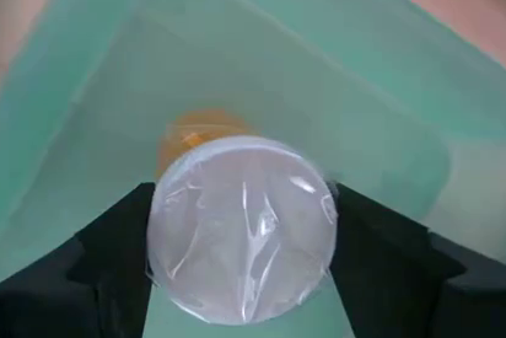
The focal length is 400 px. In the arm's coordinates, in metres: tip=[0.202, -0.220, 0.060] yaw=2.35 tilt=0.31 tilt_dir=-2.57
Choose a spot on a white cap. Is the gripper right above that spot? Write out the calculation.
White cap: at (242, 225)
Going straight down, the gripper lands at: (243, 203)
Gap right in the picture ≈ -0.004 m
Gap up in the picture ≈ -0.001 m
Picture right, in the arm's axes = (cos(yaw), sin(yaw)) = (cos(2.35), sin(2.35)) = (-0.703, 0.711)
Picture up, in the arm's axes = (-sin(yaw), cos(yaw)) = (-0.711, -0.703)
Move = gap right * picture right + gap up * picture up = -0.004 * (-0.703, 0.711) + (-0.001) * (-0.711, -0.703) = (0.004, -0.002) m
Goal = tip + move = (0.202, -0.220) + (0.004, -0.002) = (0.206, -0.222) m
Distance to move = sqrt(0.004^2 + (-0.002)^2) = 0.004 m
Lined up (within 0.02 m)? 0.004 < 0.02, so yes
